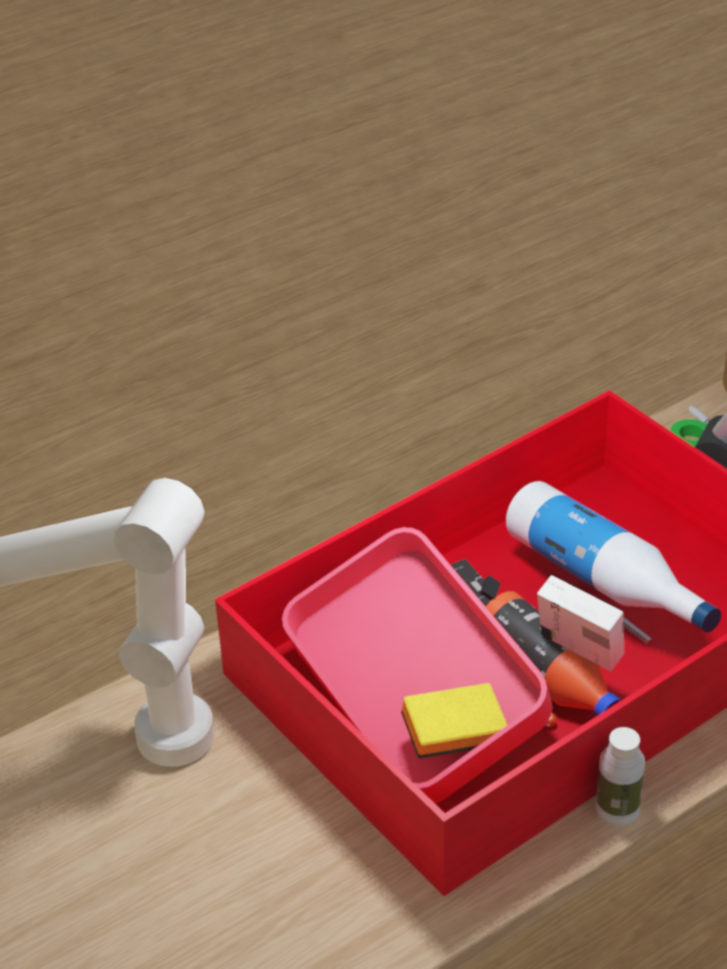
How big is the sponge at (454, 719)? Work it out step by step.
Physical span ≈ 10.3 cm
Edges: (407, 728), (502, 712)
Span in pixels = sqrt((502 - 407)^2 + (728 - 712)^2) = 96 px
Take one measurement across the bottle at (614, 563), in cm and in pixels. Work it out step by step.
Physical span ≈ 7.3 cm
Edges: (599, 590), (632, 534)
Span in pixels = sqrt((632 - 599)^2 + (590 - 534)^2) = 65 px
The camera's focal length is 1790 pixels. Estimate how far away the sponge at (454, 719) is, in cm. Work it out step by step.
Distance from the camera = focal length * physical span / span in pixels = 1790 * 10.3 / 96 = 192.1 cm
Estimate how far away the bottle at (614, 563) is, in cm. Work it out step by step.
Distance from the camera = focal length * physical span / span in pixels = 1790 * 7.3 / 65 = 201.0 cm
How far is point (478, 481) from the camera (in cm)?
216.8
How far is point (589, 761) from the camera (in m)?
1.862
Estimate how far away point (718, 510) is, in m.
2.165
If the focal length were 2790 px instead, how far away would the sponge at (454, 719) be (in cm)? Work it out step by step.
Distance from the camera = focal length * physical span / span in pixels = 2790 * 10.3 / 96 = 299.3 cm
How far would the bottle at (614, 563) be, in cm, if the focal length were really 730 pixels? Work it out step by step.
Distance from the camera = focal length * physical span / span in pixels = 730 * 7.3 / 65 = 82.0 cm
